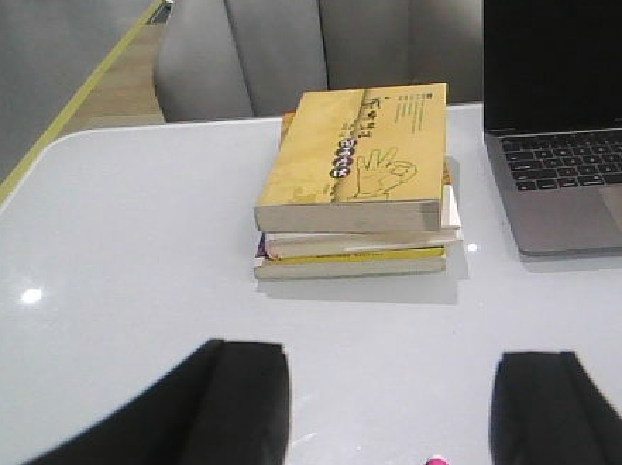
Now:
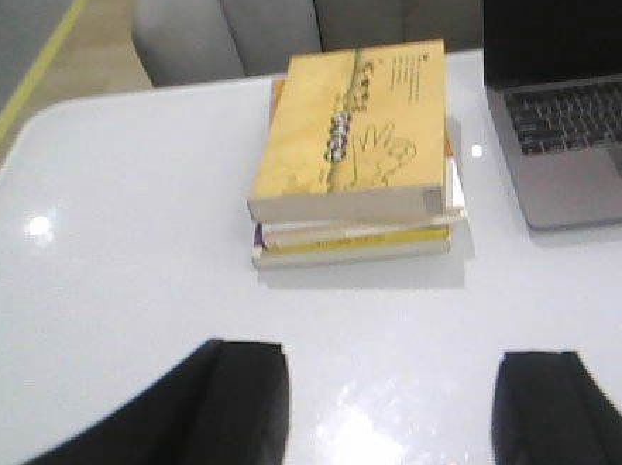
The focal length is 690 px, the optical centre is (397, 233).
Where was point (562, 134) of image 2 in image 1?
[555, 175]
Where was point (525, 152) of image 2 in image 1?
[519, 188]
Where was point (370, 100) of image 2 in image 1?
[375, 129]
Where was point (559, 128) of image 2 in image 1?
[552, 170]
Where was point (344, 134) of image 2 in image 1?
[350, 155]
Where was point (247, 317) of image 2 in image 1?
[245, 321]
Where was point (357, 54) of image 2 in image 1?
[365, 91]
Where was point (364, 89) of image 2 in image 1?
[370, 119]
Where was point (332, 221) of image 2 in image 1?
[333, 234]
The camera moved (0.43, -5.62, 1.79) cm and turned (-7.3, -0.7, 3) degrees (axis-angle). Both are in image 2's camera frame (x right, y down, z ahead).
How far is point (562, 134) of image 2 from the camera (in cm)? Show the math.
Match in image 1: (555, 175)
Lens distortion: small
Without the rotation = (555, 175) rotated by (7.3, 0.7, -3) degrees = (561, 76)
Disparity in y = 76 - 134 = -58 px
Pixels from centre = 76 - 233 = -157 px
Depth = (focal length · move down - pixels from centre · move ahead) / disparity = (690 · (-5.62) - (-157) · 1.79) / (-58) = (-3877.8 - (-281.03)) / (-58) = -3596.77 / (-58) = 62.0 cm
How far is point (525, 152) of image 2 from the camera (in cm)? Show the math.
Match in image 1: (519, 188)
Lens distortion: small
Without the rotation = (519, 188) rotated by (7.3, 0.7, -3) degrees = (525, 92)
Disparity in y = 92 - 152 = -60 px
Pixels from centre = 92 - 233 = -141 px
Depth = (focal length · move down - pixels from centre · move ahead) / disparity = (690 · (-5.62) - (-141) · 1.79) / (-60) = (-3877.8 - (-252.39)) / (-60) = -3625.41 / (-60) = 60.4 cm
